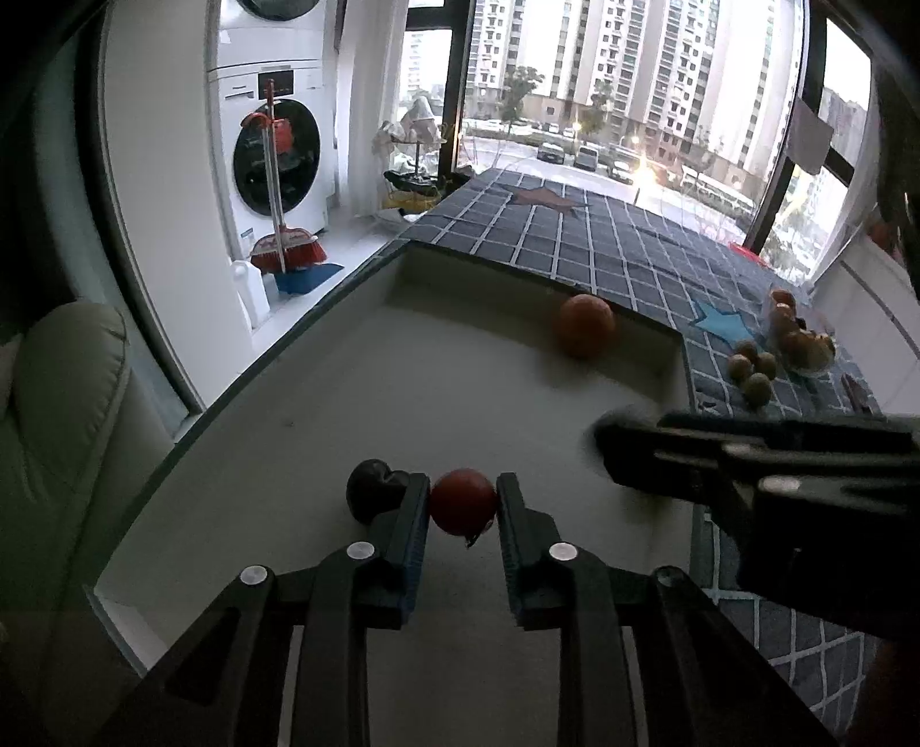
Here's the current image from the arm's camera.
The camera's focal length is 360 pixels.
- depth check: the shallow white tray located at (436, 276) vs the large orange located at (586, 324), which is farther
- the shallow white tray
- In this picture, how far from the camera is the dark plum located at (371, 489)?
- 0.126 m
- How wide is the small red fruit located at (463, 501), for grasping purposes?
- 0.023 m
